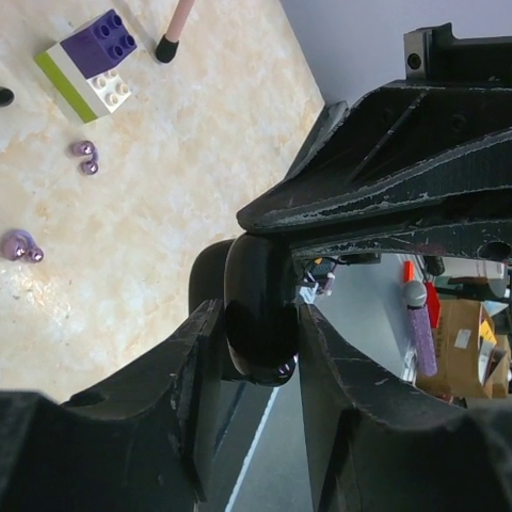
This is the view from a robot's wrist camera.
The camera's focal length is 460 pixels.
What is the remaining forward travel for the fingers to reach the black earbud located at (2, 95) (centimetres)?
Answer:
Around 23.3 centimetres forward.
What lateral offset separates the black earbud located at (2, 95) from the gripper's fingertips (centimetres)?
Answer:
19.2 centimetres to the left or so.
